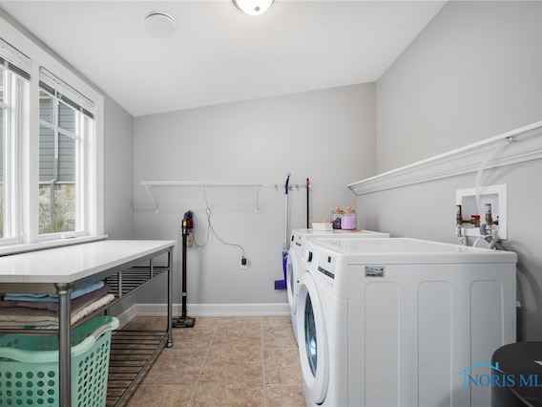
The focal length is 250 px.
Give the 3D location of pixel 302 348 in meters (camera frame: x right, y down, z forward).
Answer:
(0.17, 0.82, 1.41)

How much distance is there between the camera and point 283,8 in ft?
4.77

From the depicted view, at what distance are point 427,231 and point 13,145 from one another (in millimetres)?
2618

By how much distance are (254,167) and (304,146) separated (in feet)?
1.94

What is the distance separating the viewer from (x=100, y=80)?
196 cm

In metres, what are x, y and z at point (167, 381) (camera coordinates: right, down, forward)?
(-0.68, 1.17, 1.59)

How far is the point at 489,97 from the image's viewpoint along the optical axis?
1.31 m

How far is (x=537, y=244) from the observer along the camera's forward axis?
3.39 ft

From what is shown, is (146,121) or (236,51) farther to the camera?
(146,121)

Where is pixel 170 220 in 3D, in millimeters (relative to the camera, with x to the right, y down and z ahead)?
(-1094, 179, 2611)

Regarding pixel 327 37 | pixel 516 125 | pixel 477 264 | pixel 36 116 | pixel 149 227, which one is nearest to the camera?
pixel 477 264

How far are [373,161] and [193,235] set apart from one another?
209 cm

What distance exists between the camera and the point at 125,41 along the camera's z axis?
1528 mm

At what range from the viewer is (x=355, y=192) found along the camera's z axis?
2710 millimetres

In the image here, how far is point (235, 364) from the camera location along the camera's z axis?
179 centimetres

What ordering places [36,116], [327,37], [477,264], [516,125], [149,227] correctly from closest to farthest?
[477,264] < [516,125] < [36,116] < [327,37] < [149,227]

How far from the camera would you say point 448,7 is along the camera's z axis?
1.61 metres

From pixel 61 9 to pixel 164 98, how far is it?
3.51ft

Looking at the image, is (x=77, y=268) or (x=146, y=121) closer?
(x=77, y=268)

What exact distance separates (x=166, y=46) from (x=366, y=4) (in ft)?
4.25

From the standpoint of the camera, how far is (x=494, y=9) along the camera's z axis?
1.30 meters

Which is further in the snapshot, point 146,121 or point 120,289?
point 146,121

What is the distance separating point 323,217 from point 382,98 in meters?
1.33
